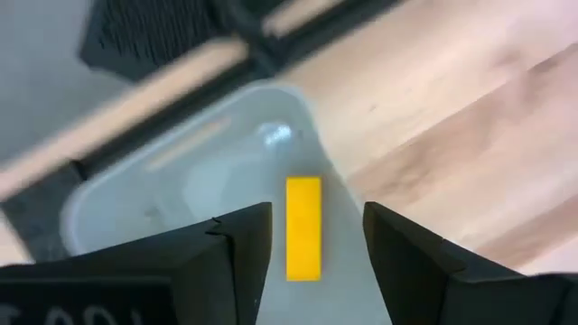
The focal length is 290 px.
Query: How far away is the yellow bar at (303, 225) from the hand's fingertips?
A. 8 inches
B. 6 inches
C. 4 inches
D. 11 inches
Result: C
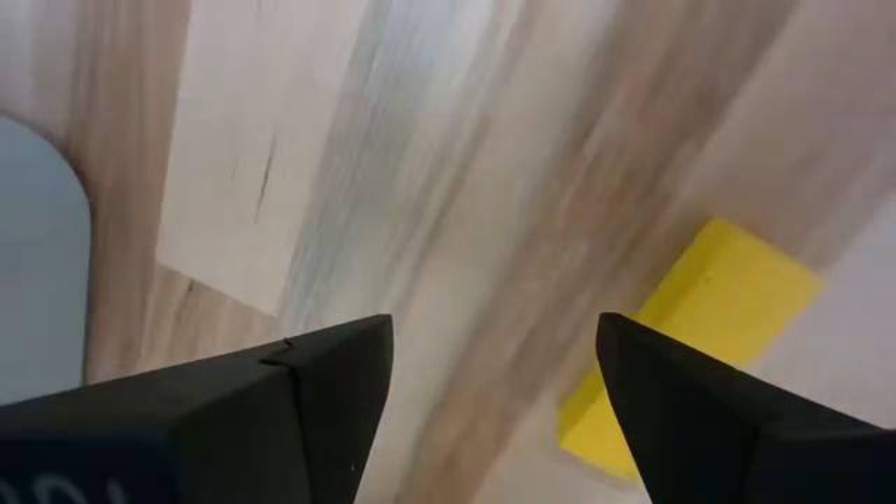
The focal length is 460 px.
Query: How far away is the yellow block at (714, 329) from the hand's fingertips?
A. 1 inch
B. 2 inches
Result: B
